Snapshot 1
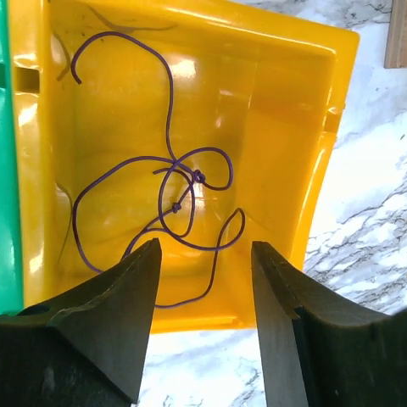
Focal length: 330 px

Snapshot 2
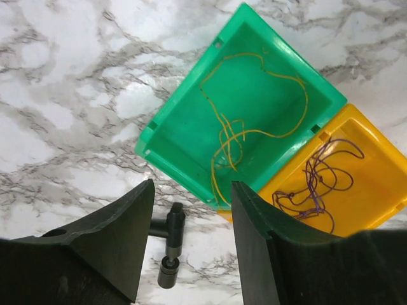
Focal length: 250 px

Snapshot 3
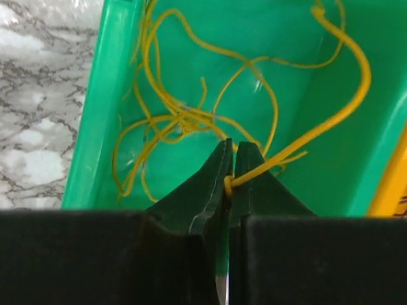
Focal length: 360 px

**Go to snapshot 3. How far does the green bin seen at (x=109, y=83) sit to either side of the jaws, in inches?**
1.5 inches left to line up with the green bin seen at (x=109, y=83).

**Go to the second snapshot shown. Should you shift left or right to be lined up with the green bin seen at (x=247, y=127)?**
Right!

